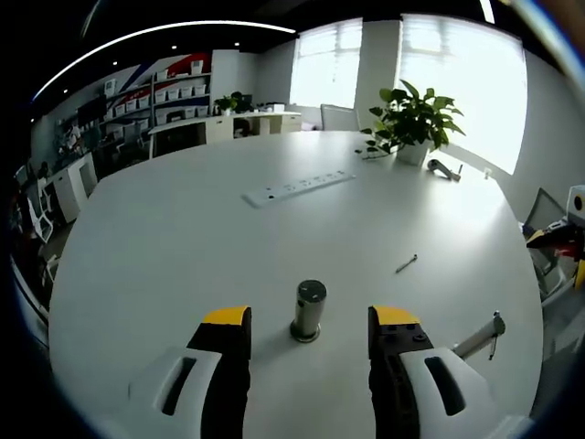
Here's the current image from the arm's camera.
Which is at a greater distance from the camera, the potted plant at pixel (411, 114) or the bare upright metal pin at pixel (309, 311)? The potted plant.
Which is at a greater distance from the camera, the spot at (291, 152) or the white power strip at pixel (298, 186)? The spot at (291, 152).
Which is at a greater distance from the camera, the spot at (315, 267) or the spot at (349, 77)? The spot at (349, 77).
Which is at a greater distance from the camera, the spot at (175, 135) or the spot at (288, 213)? The spot at (175, 135).
Which is at a greater distance from the camera, the spot at (463, 266) or the spot at (287, 347)? The spot at (463, 266).
Estimate how far the bare upright metal pin at pixel (309, 311) lies from the white power strip at pixel (298, 186) in the physical scene. About 31.0 cm apart.
